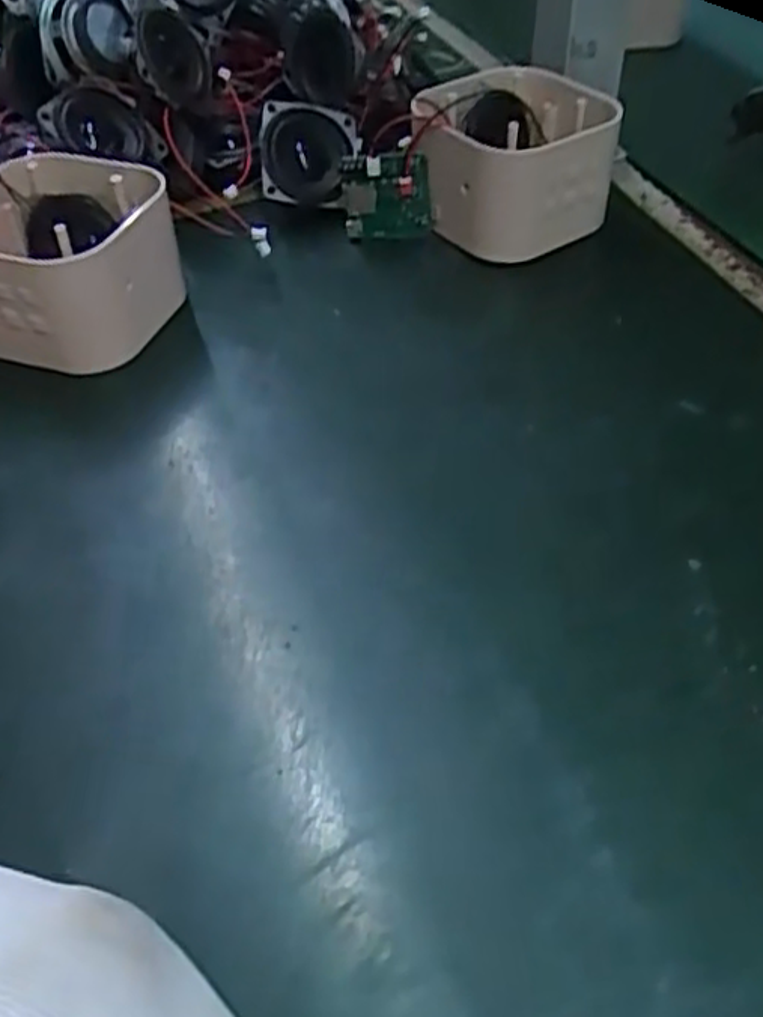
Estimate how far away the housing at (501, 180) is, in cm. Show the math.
Edges: (411, 119), (622, 119)
Actual span ≈ 10.8 cm
Span in the image = 622 − 411 = 211 px
Focal length ≈ 940 px
Distance = focal length × actual span / span in the image = 940 × 10.8 / 211 = 48.1 cm
